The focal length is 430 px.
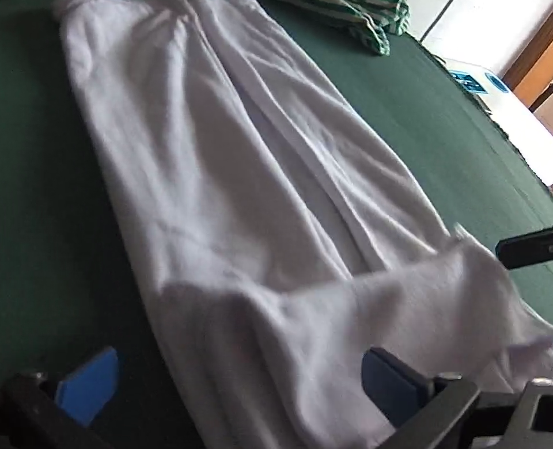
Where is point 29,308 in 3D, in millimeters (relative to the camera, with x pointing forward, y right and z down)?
(166, -110, 37)

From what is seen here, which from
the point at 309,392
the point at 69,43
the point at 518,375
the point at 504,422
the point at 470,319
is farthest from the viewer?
the point at 69,43

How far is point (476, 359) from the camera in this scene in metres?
0.19

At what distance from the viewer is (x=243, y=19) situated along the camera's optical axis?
404 mm

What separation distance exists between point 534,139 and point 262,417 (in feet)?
3.86

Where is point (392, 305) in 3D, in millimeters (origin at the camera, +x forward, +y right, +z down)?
(206, 58, 40)

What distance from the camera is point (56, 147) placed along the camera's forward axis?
0.23 metres

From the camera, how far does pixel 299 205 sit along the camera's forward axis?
0.815 ft

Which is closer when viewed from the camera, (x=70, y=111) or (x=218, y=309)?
(x=218, y=309)

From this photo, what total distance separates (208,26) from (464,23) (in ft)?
3.15

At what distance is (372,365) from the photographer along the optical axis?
0.13 meters

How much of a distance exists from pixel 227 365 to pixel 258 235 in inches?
3.56

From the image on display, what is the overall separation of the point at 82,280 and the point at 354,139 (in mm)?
230

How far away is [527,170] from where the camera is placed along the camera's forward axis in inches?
19.27

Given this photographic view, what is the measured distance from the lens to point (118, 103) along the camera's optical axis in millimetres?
260

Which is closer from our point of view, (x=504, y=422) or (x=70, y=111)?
(x=504, y=422)

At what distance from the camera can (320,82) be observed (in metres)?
0.37

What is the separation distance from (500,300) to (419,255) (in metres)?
0.07

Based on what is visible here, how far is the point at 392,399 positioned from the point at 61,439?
0.09 metres

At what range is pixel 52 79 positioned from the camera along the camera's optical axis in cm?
26.2

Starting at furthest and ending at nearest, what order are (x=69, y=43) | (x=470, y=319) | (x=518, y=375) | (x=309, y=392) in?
(x=69, y=43), (x=470, y=319), (x=518, y=375), (x=309, y=392)

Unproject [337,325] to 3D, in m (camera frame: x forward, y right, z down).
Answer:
(0.187, 0.028, 0.045)

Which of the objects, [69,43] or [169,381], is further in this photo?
[69,43]
